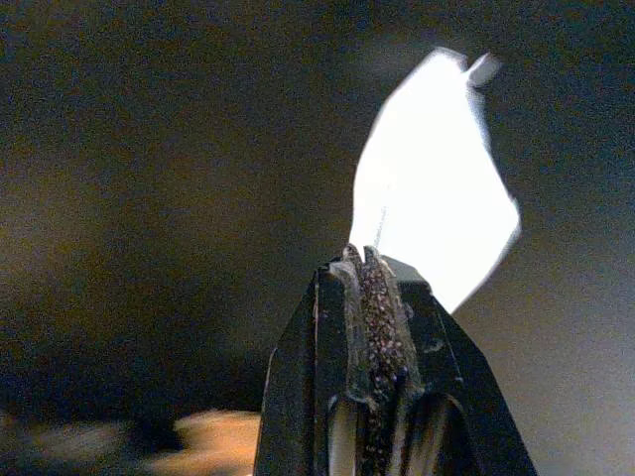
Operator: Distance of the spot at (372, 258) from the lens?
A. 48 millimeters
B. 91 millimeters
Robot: B.
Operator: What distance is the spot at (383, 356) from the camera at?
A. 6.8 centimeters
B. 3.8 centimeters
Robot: A.
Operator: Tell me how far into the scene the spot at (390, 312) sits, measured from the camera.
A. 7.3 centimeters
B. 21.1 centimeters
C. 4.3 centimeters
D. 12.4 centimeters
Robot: A.
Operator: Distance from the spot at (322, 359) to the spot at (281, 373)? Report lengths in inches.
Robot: 0.3 inches
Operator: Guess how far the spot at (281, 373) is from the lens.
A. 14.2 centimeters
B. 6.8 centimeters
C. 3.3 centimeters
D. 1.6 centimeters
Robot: B.
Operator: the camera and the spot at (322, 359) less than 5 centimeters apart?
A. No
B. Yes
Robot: A.
